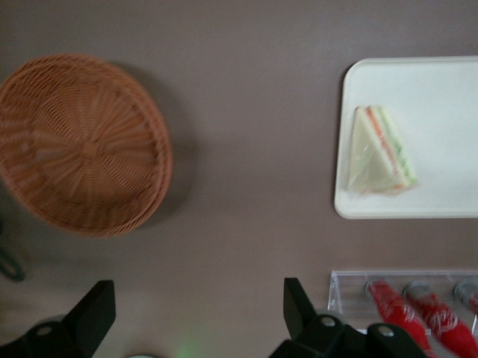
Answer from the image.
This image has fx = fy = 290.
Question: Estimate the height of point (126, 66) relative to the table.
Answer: ~0.0cm.

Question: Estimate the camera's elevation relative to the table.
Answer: ~49.8cm.

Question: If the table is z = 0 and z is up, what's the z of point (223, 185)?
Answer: ~0.0cm.

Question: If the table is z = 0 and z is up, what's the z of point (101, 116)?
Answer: ~1.5cm.

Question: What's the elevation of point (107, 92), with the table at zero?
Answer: ~1.9cm.

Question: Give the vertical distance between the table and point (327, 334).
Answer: ~41.9cm.

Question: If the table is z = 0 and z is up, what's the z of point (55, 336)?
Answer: ~42.3cm.

